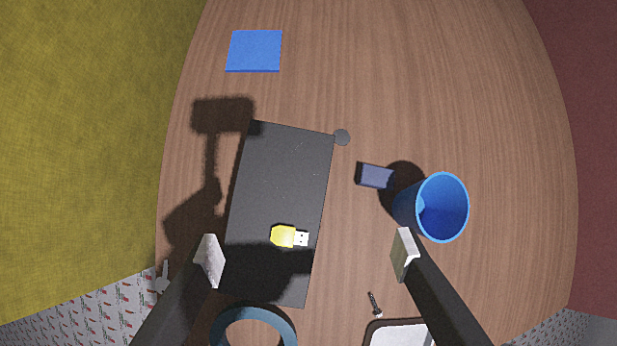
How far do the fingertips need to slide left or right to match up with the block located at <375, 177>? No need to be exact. Around 8 cm right.
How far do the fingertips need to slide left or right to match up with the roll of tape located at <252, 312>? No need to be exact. Around 6 cm left.
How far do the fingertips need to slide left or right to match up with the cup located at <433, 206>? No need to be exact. Around 16 cm right.
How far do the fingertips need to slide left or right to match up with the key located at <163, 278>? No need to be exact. Around 18 cm left.
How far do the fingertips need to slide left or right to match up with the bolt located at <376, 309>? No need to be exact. Around 9 cm right.
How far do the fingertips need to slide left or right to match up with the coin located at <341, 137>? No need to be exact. Around 4 cm right.
